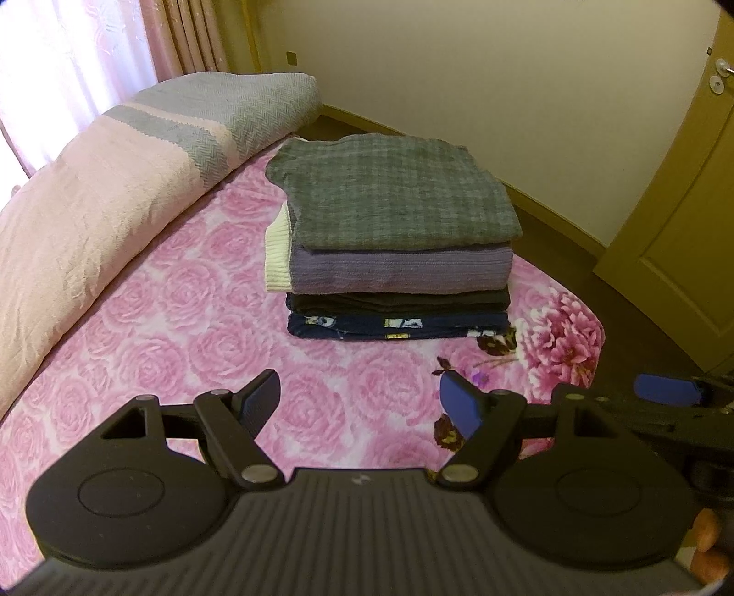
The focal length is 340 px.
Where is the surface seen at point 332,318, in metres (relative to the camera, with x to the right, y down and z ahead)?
(-0.036, 0.030, 0.441)

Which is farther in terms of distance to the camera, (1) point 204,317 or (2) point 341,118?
(2) point 341,118

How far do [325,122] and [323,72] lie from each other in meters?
0.28

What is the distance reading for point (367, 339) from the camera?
18.08 inches

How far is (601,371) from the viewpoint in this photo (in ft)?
3.05

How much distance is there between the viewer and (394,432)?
39.2 centimetres

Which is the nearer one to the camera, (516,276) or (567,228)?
(516,276)

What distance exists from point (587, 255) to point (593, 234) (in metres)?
0.09

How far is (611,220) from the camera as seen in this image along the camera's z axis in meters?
1.02

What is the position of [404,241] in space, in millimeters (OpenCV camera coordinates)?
(43, -54, 343)

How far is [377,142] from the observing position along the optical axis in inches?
16.18

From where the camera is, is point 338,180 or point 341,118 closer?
point 338,180

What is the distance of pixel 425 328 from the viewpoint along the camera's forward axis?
43.9 cm

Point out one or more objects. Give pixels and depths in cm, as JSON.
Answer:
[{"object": "pink rose-patterned blanket", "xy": [184, 330], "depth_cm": 48.5}, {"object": "grey checked garment", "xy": [395, 193], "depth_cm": 36.1}]

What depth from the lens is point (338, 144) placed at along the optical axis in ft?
1.39

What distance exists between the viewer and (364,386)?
427 mm

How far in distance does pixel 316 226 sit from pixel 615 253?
1.17 metres

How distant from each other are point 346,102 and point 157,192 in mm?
1319
